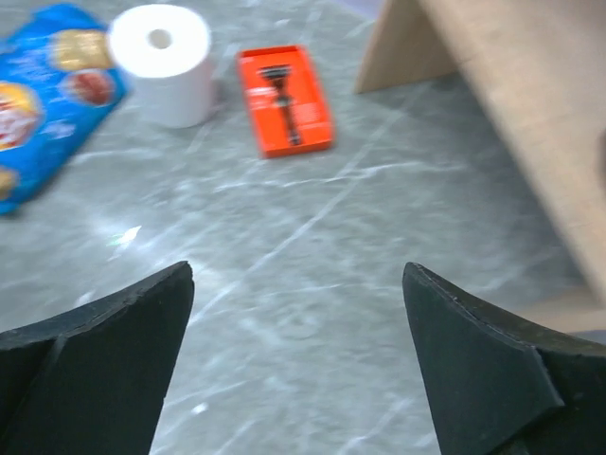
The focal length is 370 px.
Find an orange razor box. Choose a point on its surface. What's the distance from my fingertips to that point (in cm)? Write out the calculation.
Where the fingertips would meet: at (296, 271), depth: about 14.9 cm
Orange razor box: at (287, 104), depth: about 52.8 cm
Ahead = object depth - fingertip depth = 52.8 - 14.9 = 37.9 cm
Right of the fingertips: about -2.7 cm
Down from the fingertips: about -19.0 cm
Straight-line distance = sqrt(ahead^2 + right^2 + down^2) = sqrt(37.9^2 + (-2.7)^2 + (-19.0)^2) = 42.5 cm
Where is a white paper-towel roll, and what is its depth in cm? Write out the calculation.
Position in the image: (158, 42)
Edges: (123, 70), (212, 61)
Size in the image = sqrt((212 - 123)^2 + (70 - 61)^2) = 89 px
Real size: about 10.0 cm
Distance from the camera = focal length * real size / size in the image = 370 * 10.0 / 89 = 41.6 cm
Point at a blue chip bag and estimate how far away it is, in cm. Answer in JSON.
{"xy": [62, 84], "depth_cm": 46.9}
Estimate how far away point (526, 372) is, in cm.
6.4
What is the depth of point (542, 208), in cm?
53.9
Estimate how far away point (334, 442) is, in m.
0.399
